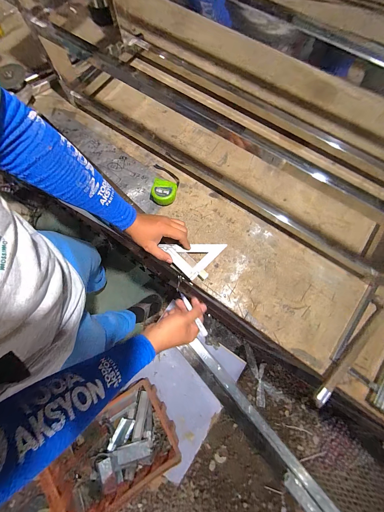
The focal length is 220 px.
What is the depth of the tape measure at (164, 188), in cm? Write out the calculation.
Opposite edges: (161, 166), (161, 206)
Real size across the view ≈ 11.2 cm
Apparent size = 206 − 166 = 40 px
Distance = focal length × real size / apparent size = 220 × 11.2 / 40 = 61.6 cm
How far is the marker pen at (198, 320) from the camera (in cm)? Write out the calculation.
Opposite edges: (182, 293), (204, 337)
Real size across the view ≈ 10.9 cm
Apparent size = √((204 − 182)² + (337 − 293)²) = 49 px
Distance = focal length × real size / apparent size = 220 × 10.9 / 49 = 48.9 cm
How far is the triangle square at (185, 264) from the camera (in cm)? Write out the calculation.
Opposite edges: (159, 246), (227, 246)
Real size across the view ≈ 16.9 cm
Apparent size = 227 − 159 = 68 px
Distance = focal length × real size / apparent size = 220 × 16.9 / 68 = 54.7 cm
